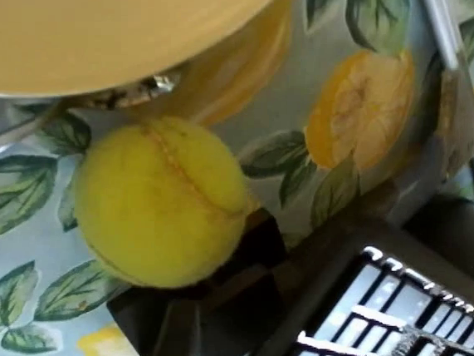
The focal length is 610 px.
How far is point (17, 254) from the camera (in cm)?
25.7
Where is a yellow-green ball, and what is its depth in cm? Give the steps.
Position in the image: (160, 185)
Opposite edges: (80, 231), (243, 176)
Size in pixels = sqrt((243 - 80)**2 + (231 - 176)**2) = 172 px
Real size ~ 6.2 cm
Depth = focal length * real size / size in pixels = 610 * 6.2 / 172 = 22.0 cm
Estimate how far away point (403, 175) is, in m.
0.351
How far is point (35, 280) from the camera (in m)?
0.272
